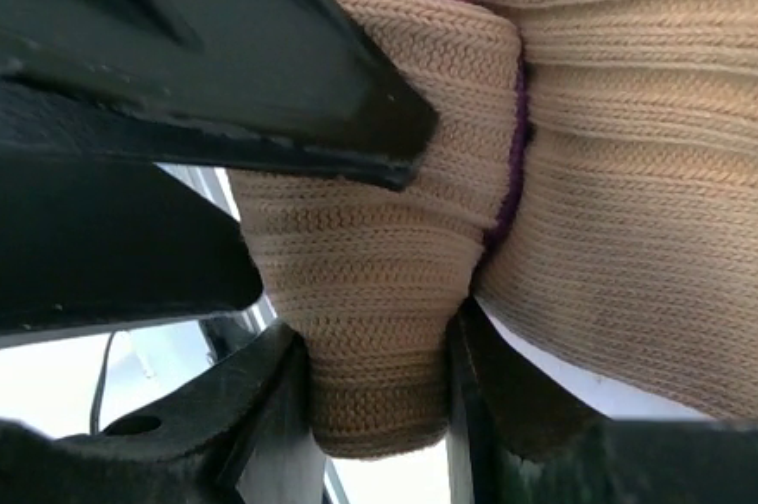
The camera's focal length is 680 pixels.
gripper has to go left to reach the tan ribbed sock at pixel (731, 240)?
No
